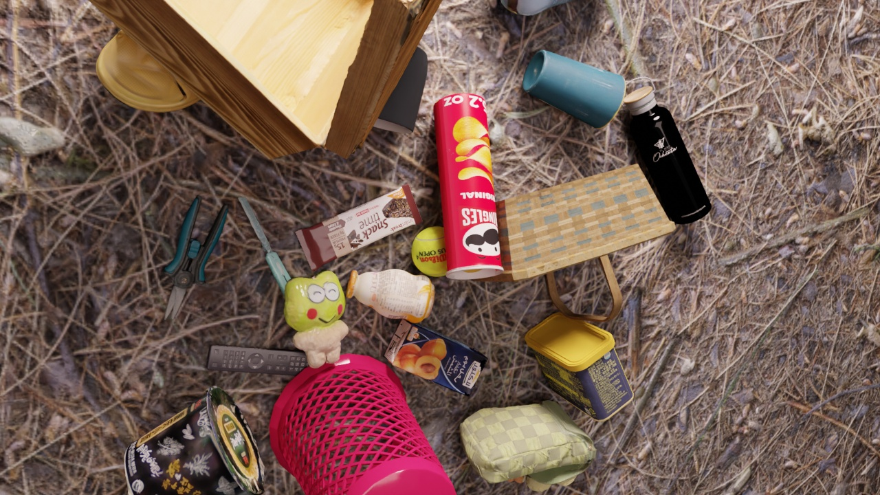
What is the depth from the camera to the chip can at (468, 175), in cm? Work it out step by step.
Opposite edges: (460, 93), (475, 280)
Actual span parallel to the image plane ≈ 23.1 cm
Apparent span = √((475 − 460)² + (280 − 93)²) = 188 px
Focal length ≈ 630 px
Depth = focal length × actual span / apparent span = 630 × 23.1 / 188 = 77.4 cm
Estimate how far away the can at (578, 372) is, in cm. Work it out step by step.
Opposite edges: (554, 313), (608, 419)
Actual span parallel to the image plane ≈ 16.7 cm
Apparent span = √((608 − 554)² + (419 − 313)²) = 119 px
Depth = focal length × actual span / apparent span = 630 × 16.7 / 119 = 88.4 cm
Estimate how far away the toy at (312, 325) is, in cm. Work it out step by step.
Opposite edges: (317, 274), (317, 367)
Actual span parallel to the image plane ≈ 11.4 cm
Apparent span = 367 − 274 = 93 px
Depth = focal length × actual span / apparent span = 630 × 11.4 / 93 = 77.2 cm
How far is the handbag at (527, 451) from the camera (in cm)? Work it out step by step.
Opposite edges: (463, 445), (594, 446)
Actual span parallel to the image plane ≈ 18.7 cm
Apparent span = √((594 − 463)² + (446 − 445)²) = 131 px
Depth = focal length × actual span / apparent span = 630 × 18.7 / 131 = 89.9 cm
